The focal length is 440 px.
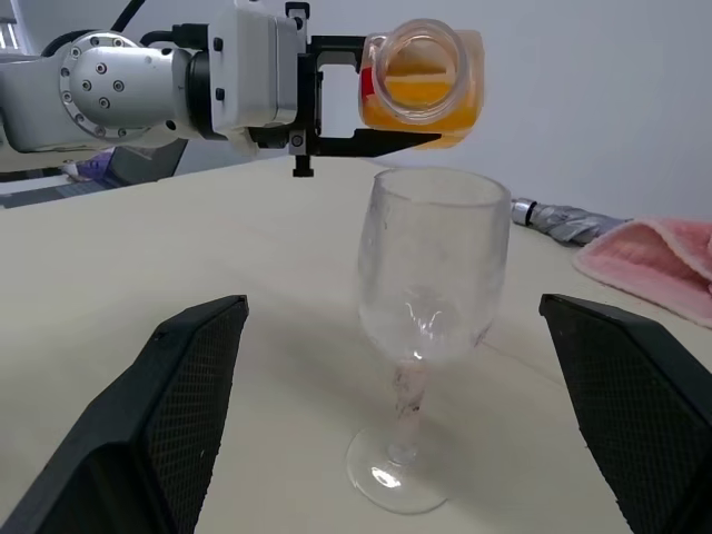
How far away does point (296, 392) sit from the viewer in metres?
0.32

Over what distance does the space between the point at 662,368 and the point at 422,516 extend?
0.685 ft

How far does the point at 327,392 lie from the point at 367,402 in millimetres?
30

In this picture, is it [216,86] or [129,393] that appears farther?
[216,86]

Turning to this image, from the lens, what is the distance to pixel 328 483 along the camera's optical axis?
0.827ft

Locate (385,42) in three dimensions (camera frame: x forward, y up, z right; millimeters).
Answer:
(202, 105, 15)

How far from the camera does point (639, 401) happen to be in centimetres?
6.9

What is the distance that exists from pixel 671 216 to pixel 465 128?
20.31 inches

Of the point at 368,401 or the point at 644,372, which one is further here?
the point at 368,401

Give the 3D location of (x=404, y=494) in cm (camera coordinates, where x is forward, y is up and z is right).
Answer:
(24.7, -12.9, 3.0)

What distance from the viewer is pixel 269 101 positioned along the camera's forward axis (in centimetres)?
20.3

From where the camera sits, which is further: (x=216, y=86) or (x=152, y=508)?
(x=216, y=86)

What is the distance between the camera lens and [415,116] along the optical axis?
0.21 meters

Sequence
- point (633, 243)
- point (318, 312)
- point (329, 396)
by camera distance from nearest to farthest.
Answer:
1. point (329, 396)
2. point (318, 312)
3. point (633, 243)

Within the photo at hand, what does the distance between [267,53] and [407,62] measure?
65 mm

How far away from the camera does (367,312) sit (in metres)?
0.20

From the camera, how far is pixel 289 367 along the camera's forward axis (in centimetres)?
33.9

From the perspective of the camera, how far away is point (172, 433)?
2.54 inches

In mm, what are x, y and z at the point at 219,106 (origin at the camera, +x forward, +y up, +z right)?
(206, 77, -63)

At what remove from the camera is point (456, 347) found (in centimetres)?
20.8

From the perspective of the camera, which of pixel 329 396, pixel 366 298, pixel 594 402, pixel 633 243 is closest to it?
pixel 594 402

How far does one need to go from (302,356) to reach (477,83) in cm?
23.6

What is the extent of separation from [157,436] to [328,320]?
1.107 feet
